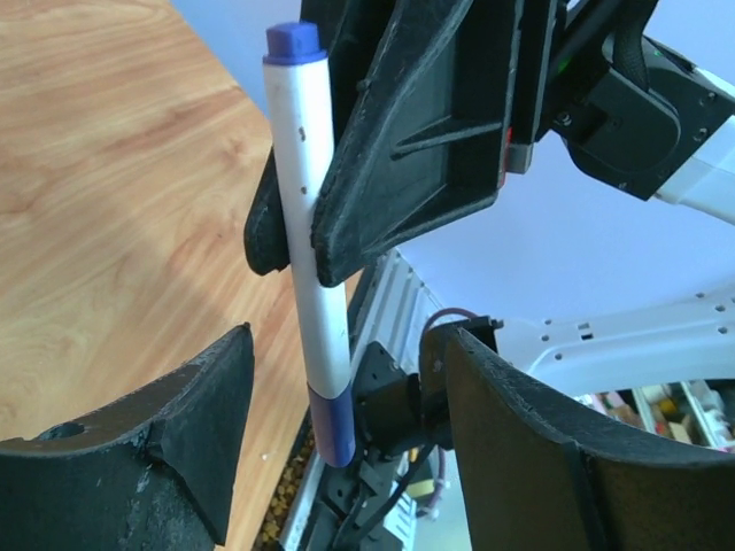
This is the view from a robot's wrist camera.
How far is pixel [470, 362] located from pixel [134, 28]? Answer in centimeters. 52
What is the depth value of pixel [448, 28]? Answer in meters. 0.12
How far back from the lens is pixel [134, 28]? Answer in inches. 19
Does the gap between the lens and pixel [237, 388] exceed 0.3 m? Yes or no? no
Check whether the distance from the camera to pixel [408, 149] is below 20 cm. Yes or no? yes
